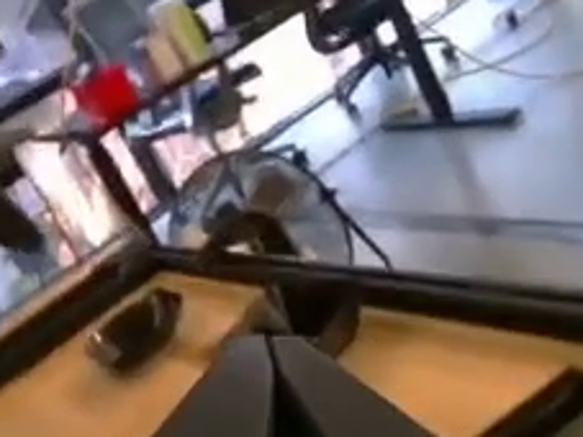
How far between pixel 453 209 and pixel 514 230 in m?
0.357

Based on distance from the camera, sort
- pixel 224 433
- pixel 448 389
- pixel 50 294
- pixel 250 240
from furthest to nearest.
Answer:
pixel 50 294
pixel 250 240
pixel 448 389
pixel 224 433

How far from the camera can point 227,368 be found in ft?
0.303

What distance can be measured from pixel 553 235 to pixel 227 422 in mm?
2473

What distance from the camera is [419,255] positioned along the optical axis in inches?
105.73

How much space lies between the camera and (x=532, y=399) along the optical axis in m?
0.394

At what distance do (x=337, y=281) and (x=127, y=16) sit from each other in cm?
345.8

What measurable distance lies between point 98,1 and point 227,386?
3.900 meters

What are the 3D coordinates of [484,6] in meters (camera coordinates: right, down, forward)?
(1.018, -1.141, 4.637)

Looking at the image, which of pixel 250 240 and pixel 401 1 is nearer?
pixel 250 240

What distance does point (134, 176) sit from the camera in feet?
11.244

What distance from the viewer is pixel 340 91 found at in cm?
410.5

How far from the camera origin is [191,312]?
69.3cm

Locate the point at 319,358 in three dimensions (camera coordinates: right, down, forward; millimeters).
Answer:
(3, 16, 98)

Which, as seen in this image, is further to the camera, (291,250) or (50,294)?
(50,294)

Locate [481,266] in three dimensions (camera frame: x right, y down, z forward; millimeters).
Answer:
(534, 137, 2461)

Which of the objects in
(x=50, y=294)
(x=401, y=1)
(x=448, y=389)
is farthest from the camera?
(x=401, y=1)

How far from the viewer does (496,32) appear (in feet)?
14.722

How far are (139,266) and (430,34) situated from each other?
12.282 ft

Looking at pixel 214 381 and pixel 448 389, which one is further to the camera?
pixel 448 389

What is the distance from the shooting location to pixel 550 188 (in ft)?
8.912

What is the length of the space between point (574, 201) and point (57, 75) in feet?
7.352

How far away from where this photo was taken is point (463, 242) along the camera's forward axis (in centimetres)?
264.5
